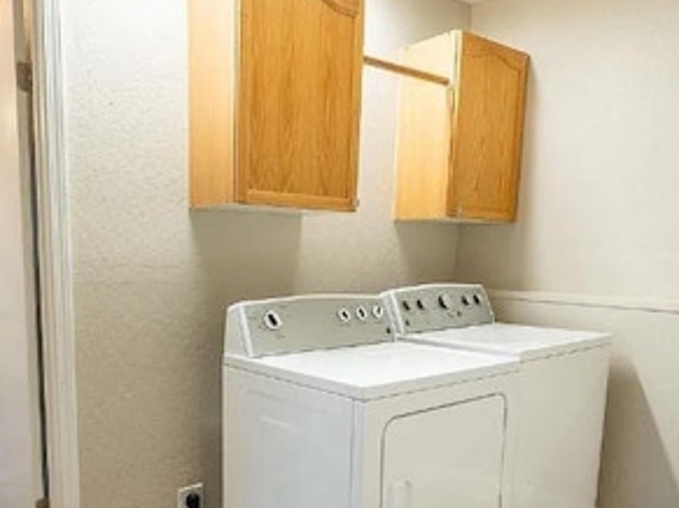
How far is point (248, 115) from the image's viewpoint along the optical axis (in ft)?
6.10

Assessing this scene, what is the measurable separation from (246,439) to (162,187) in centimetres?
88

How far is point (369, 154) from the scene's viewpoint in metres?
2.66

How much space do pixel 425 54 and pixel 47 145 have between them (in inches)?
61.3

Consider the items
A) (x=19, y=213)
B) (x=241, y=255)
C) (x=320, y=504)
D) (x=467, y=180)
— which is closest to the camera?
(x=320, y=504)

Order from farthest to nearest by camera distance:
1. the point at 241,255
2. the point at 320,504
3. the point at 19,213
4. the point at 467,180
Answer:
the point at 467,180 > the point at 241,255 > the point at 19,213 > the point at 320,504

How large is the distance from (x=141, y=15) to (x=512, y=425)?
1739 millimetres

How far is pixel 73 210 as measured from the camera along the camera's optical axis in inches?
70.6

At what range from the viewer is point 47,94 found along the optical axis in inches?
68.3

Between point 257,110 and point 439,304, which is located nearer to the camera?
point 257,110

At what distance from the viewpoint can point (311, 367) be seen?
5.57 ft

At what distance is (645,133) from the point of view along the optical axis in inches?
100

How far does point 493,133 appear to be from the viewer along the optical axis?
2722mm

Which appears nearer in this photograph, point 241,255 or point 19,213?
point 19,213

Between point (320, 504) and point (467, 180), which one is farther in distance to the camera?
point (467, 180)

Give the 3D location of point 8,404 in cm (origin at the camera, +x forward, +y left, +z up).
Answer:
(202, 123, -55)

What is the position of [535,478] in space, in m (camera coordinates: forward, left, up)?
(2.09, -0.65, -0.78)

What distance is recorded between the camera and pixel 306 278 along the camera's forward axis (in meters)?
2.42

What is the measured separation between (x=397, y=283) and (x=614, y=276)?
2.77ft

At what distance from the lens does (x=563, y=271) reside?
2.73 m

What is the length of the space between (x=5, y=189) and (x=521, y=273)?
2.16 m

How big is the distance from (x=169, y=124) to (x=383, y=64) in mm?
833

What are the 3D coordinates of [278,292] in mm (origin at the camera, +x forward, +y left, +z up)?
(2326, 248, -157)
